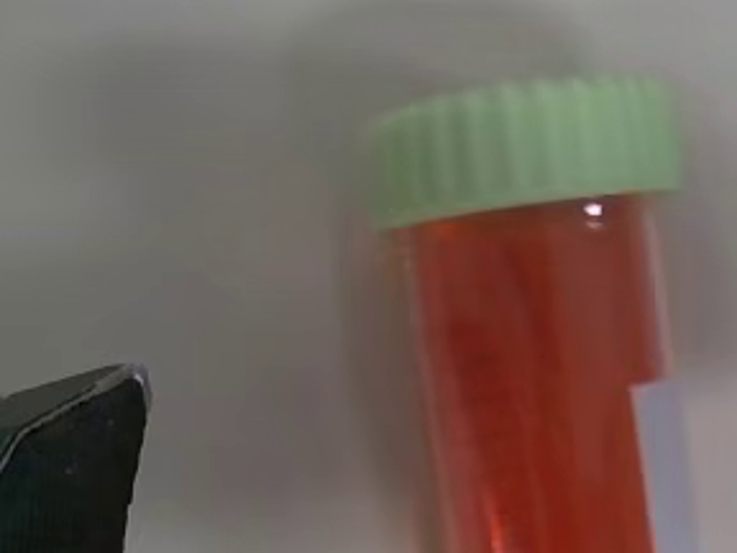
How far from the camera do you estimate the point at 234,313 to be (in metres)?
0.124

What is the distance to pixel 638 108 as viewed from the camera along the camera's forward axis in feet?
0.346

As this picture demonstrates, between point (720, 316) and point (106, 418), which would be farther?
point (720, 316)

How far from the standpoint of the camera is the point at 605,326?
0.109m

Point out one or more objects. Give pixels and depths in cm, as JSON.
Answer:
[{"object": "red tube", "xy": [579, 538], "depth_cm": 10.8}]

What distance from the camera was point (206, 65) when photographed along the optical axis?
0.124m

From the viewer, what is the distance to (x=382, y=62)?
12.5 centimetres

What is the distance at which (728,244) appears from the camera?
0.409 ft

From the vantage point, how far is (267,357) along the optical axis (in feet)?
0.407

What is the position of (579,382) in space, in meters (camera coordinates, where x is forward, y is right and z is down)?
(0.108, 0.023, 0.011)

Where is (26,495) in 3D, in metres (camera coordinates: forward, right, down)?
(0.072, -0.024, 0.016)

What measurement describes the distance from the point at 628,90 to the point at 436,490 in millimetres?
53

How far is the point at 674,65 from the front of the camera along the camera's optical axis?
12.6cm

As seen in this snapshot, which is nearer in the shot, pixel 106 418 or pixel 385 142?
pixel 106 418

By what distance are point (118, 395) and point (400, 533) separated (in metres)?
0.048

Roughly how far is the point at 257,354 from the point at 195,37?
0.128 ft

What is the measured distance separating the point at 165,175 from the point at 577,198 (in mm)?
50
